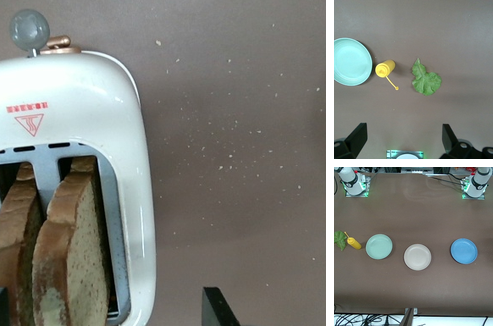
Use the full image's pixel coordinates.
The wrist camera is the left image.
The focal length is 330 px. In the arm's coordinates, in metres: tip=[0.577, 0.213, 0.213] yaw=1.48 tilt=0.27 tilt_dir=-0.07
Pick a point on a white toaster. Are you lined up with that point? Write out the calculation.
White toaster: at (65, 99)
Going straight down, the gripper lands at: (111, 229)
Gap right in the picture ≈ -0.023 m
Gap up in the picture ≈ 0.087 m
Picture right, in the arm's axes = (cos(yaw), sin(yaw)) = (cos(1.48), sin(1.48)) = (0.091, 0.996)
Picture up, in the arm's axes = (-sin(yaw), cos(yaw)) = (-0.996, 0.091)
Move = gap right * picture right + gap up * picture up = -0.023 * (0.091, 0.996) + 0.087 * (-0.996, 0.091) = (-0.089, -0.015) m
Target = tip + move = (0.577, 0.213) + (-0.089, -0.015) = (0.488, 0.198) m
Length of the move = sqrt((-0.089)^2 + (-0.015)^2) = 0.090 m
Lined up (within 0.02 m)? 0.090 >= 0.02, so no
